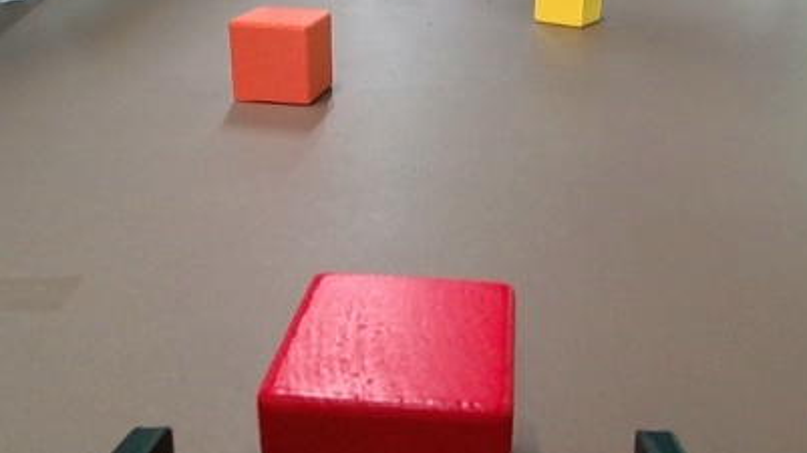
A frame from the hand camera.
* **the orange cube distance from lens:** 45.6 cm
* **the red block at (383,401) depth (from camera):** 14.5 cm
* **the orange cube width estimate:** 5.9 cm
